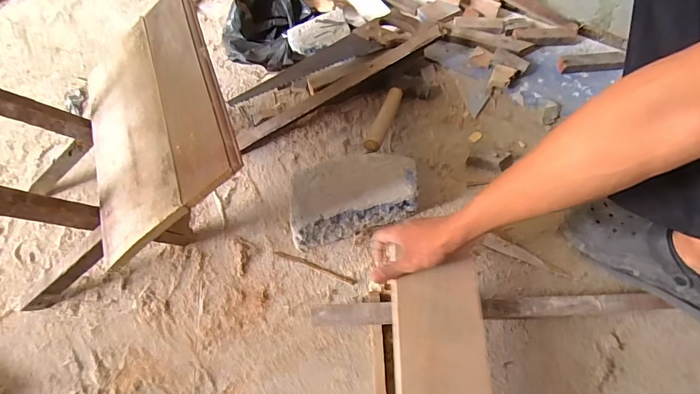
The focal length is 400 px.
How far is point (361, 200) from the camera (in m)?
0.615
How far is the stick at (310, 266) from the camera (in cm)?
63.8
